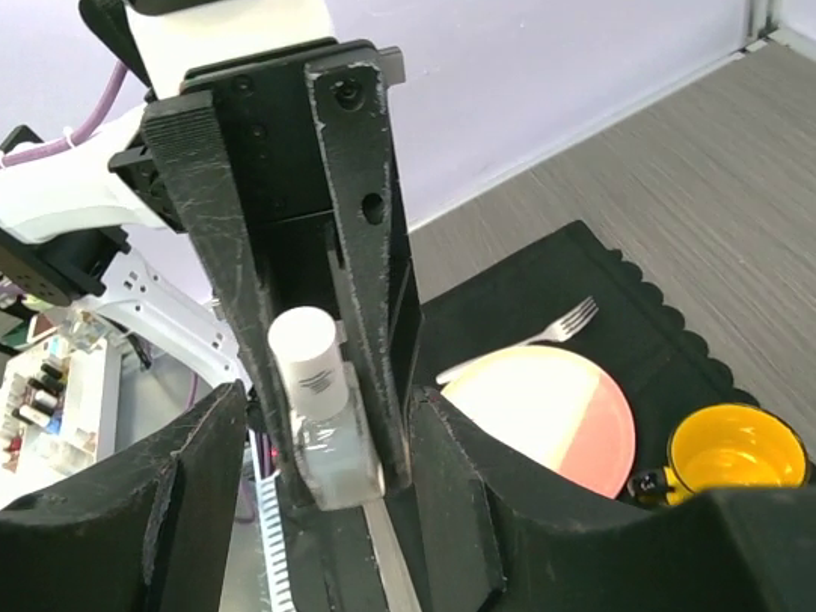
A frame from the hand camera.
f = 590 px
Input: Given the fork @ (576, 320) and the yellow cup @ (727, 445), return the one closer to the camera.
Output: The yellow cup, it seems.
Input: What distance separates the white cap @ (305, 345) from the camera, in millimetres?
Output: It's about 142 mm away.
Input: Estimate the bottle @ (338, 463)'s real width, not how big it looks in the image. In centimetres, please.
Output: Around 2.0 cm across.
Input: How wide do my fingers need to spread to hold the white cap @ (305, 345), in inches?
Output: I'd say 0.6 in.
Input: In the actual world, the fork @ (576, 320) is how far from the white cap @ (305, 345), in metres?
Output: Around 0.580 m, point to point.
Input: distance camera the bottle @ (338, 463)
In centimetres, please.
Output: Close to 16.3 cm.
